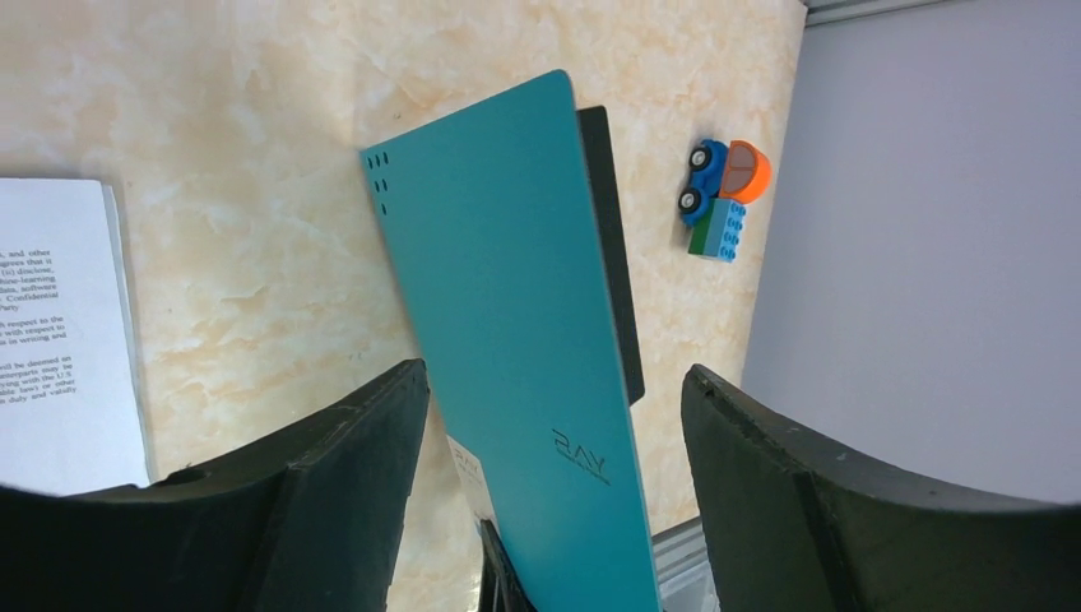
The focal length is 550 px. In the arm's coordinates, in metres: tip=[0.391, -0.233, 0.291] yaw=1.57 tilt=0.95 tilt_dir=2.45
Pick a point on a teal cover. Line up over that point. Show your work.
Teal cover: at (523, 320)
Where the gripper would land: (263, 273)
Offset right in the image ≈ 0.065 m
Offset up in the image ≈ -0.009 m
Image right, in the arm's axes = (cos(yaw), sin(yaw)) = (cos(1.57), sin(1.57)) = (0.001, 1.000)
Image up, in the arm's axes = (-sin(yaw), cos(yaw)) = (-1.000, 0.001)
Move = offset right * image right + offset up * image up = 0.065 * (0.001, 1.000) + (-0.009) * (-1.000, 0.001) = (0.009, 0.065) m
Target = tip + move = (0.391, -0.233) + (0.009, 0.065) = (0.400, -0.168) m
Length of the move = sqrt(0.009^2 + 0.065^2) = 0.066 m
Lined up before the move (within 0.02 m)? 0.066 >= 0.02, so no
